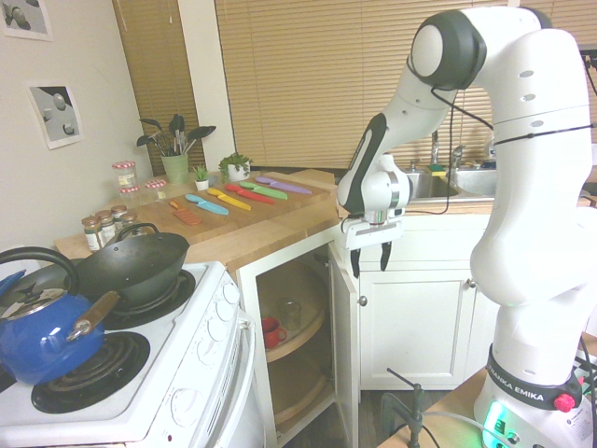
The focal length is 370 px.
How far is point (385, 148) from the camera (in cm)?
75.5
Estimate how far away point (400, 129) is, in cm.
71.7
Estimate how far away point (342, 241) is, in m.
0.997
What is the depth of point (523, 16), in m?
0.524
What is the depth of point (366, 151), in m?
0.772
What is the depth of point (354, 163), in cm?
82.0
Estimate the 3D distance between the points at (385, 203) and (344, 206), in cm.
9.6
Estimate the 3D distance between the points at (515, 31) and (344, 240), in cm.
59.5
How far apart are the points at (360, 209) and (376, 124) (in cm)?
21.0
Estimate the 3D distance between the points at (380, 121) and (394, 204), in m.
0.223
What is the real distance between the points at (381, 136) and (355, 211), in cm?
20.0
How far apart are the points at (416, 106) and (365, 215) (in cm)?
36.4
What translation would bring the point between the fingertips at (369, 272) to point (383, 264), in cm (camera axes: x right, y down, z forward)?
4.1, -2.2, 0.0
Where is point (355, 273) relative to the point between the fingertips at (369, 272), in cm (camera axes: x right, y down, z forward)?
-4.4, 0.0, -2.1
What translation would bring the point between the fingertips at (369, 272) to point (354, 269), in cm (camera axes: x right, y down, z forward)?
-4.7, -1.1, -2.4
